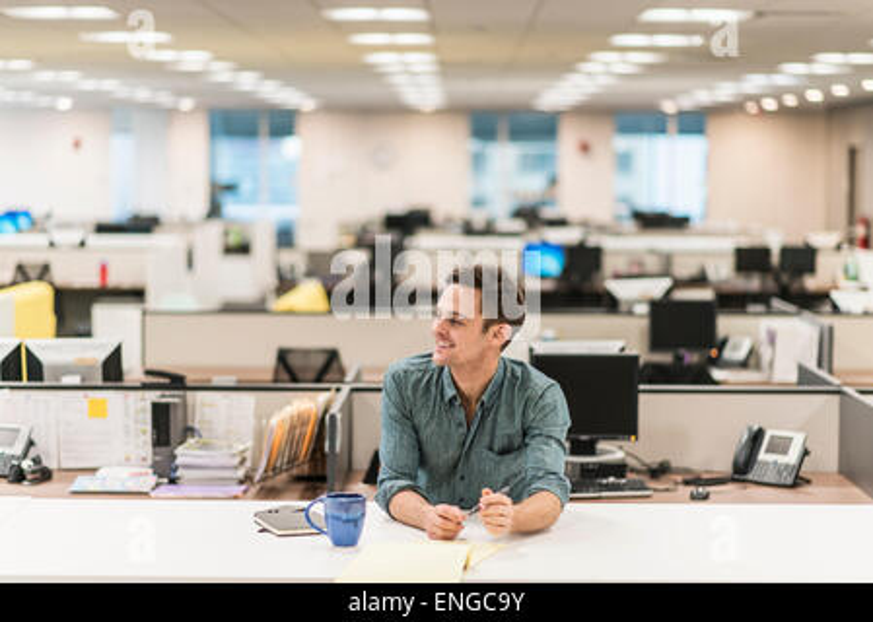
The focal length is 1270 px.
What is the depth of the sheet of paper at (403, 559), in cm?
227.9
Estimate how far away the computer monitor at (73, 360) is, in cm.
484.0
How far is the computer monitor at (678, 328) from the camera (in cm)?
708.2
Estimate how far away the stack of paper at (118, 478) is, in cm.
424.2
